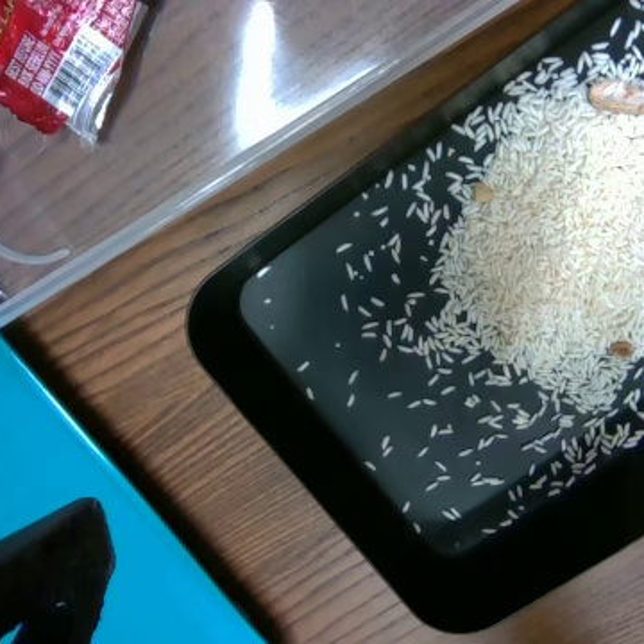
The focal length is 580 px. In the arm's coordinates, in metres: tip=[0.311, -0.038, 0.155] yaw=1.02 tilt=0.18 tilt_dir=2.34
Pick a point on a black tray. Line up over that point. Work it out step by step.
Black tray: pixel (464, 580)
Going straight down, the gripper lands at: (369, 306)
Error right in the image ≈ 0.044 m
Error up in the image ≈ -0.128 m
Image right, in the arm's axes = (cos(yaw), sin(yaw)) = (cos(1.02), sin(1.02)) = (0.523, 0.852)
Image up, in the arm's axes = (-sin(yaw), cos(yaw)) = (-0.852, 0.523)
Move = error right × image right + error up × image up = 0.044 × (0.523, 0.852) + (-0.128) × (-0.852, 0.523) = (0.132, -0.029) m
New position = tip + move = (0.311, -0.038) + (0.132, -0.029) = (0.443, -0.067) m
Distance to move = √(0.132² + (-0.029)²) = 0.135 m
Lined up before the move (within 0.02 m)? 0.135 ≥ 0.02, so no
